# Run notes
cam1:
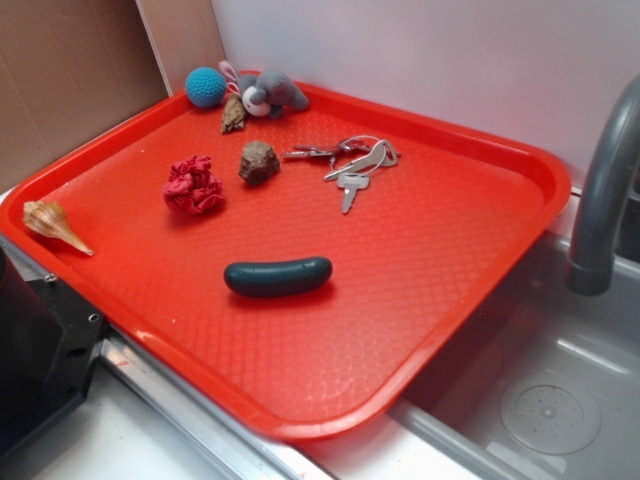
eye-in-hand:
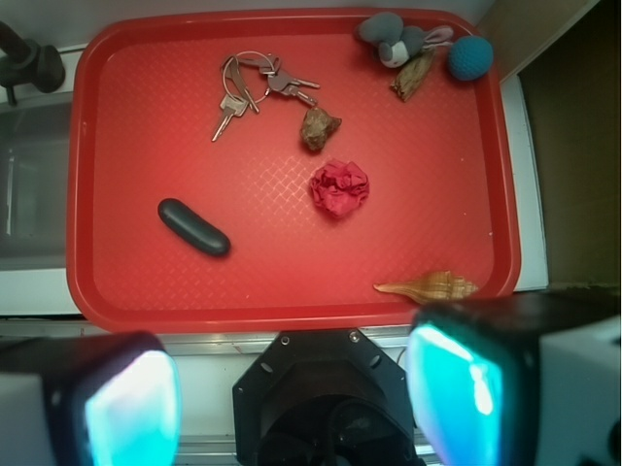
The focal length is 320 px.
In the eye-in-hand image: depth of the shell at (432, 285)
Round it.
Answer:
26 cm
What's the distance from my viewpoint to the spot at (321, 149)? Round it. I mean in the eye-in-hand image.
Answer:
30 cm
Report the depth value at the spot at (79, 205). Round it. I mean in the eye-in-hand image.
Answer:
28 cm
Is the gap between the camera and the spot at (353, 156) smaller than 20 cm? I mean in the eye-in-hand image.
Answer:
nope
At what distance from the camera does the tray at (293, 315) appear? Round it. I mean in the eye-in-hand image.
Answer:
27 cm
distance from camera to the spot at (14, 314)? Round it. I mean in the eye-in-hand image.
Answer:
28 cm
